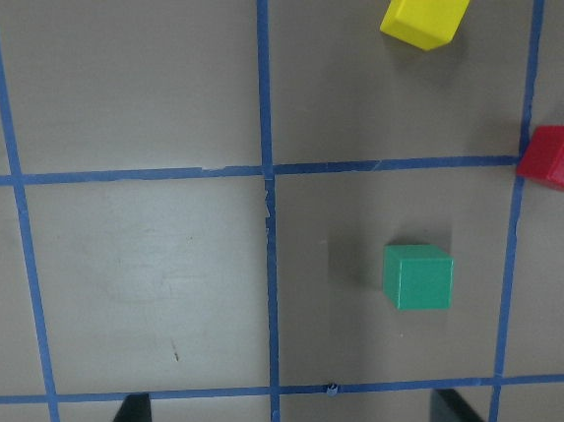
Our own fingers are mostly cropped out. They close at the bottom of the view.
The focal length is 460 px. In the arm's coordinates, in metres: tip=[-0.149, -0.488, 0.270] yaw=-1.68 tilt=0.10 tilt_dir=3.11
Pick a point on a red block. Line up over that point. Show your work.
Red block: pixel (540, 164)
Spot straight below the gripper: (264, 236)
Gap right in the image ≈ 0.237 m
Gap up in the image ≈ 0.062 m
Image right, in the arm's axes = (cos(yaw), sin(yaw)) = (cos(-1.68), sin(-1.68)) = (-0.109, -0.994)
Image up, in the arm's axes = (-sin(yaw), cos(yaw)) = (0.994, -0.109)
Move = gap right × image right + gap up × image up = 0.237 × (-0.109, -0.994) + 0.062 × (0.994, -0.109) = (0.036, -0.242) m
Target = tip + move = (-0.149, -0.488) + (0.036, -0.242) = (-0.113, -0.730) m
Distance to move = √(0.036² + (-0.242)²) = 0.245 m
Already lined up (within 0.02 m)? 0.245 ≥ 0.02, so no
